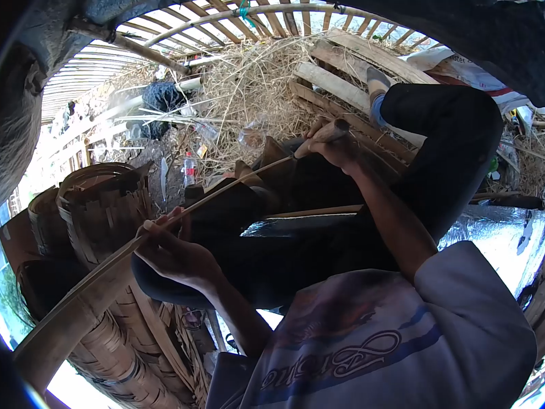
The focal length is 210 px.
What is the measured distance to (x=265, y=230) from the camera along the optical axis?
0.554 m

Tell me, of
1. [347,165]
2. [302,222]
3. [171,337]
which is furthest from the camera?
[171,337]

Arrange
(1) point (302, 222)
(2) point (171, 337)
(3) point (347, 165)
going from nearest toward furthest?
(3) point (347, 165) → (1) point (302, 222) → (2) point (171, 337)

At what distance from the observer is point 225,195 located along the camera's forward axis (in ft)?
1.665

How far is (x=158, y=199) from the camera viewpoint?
4.274 feet

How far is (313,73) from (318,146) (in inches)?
17.81

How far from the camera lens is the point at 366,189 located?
35.5 cm

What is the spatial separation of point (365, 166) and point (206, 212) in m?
0.353

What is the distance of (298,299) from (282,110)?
0.810 metres

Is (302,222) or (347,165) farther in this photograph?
(302,222)

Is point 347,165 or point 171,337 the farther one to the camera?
point 171,337

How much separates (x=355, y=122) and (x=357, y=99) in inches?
3.46

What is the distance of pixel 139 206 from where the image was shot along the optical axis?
0.534 metres

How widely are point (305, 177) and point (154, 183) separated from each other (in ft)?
3.648

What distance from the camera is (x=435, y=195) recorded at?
27.2 cm

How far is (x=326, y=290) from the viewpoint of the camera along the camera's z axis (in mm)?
306

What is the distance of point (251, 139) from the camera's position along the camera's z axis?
96.3 cm

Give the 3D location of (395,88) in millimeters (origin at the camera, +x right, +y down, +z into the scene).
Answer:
(337, -327, 446)

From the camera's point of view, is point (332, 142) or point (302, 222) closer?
point (332, 142)

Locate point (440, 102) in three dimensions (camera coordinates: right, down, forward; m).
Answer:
(0.308, -0.193, 0.258)

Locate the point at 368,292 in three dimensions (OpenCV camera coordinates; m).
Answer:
(0.144, 0.136, 0.277)

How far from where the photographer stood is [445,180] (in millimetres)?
252

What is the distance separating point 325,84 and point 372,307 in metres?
0.709
